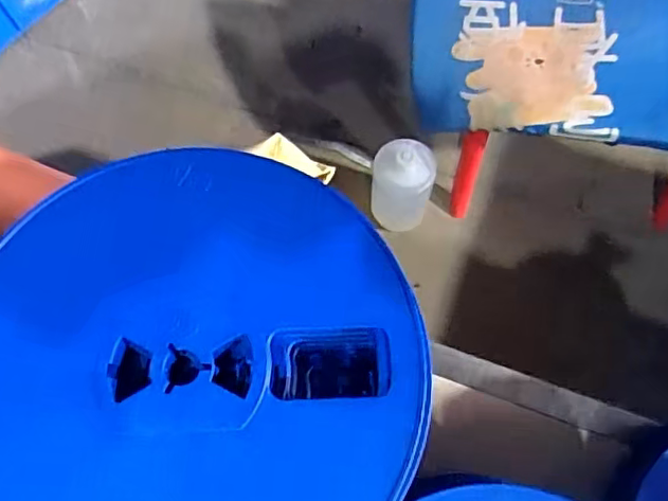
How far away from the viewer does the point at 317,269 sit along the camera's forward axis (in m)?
0.251

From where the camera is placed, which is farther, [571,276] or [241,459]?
[571,276]

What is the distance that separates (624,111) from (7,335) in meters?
0.722

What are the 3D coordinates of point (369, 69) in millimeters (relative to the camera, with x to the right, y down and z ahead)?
(61, -308, 1088)

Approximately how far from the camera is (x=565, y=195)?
3.248 feet

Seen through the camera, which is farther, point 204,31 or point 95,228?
point 204,31

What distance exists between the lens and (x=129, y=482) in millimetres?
231

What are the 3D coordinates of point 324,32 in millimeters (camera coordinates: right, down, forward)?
(-16, -382, 1123)

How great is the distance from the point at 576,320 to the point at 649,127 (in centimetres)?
32.1

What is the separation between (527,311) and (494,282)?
0.066 m

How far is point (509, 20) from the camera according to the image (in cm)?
81.1

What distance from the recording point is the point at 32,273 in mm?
258

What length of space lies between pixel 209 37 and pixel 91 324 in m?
1.023

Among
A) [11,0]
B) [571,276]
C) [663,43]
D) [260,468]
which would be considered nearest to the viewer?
[260,468]

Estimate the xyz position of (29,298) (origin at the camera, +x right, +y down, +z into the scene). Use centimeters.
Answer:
(-11.8, 1.8, 25.5)

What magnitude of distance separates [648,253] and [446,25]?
45.4cm

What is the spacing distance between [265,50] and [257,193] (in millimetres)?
953

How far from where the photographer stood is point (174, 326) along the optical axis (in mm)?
248

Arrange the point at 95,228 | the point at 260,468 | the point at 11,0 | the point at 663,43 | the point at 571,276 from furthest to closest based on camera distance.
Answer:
1. the point at 11,0
2. the point at 571,276
3. the point at 663,43
4. the point at 95,228
5. the point at 260,468

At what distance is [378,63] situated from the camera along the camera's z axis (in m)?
1.084

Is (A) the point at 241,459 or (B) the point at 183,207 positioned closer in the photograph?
(A) the point at 241,459

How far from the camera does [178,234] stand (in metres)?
0.262

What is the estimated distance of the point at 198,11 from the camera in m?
1.180
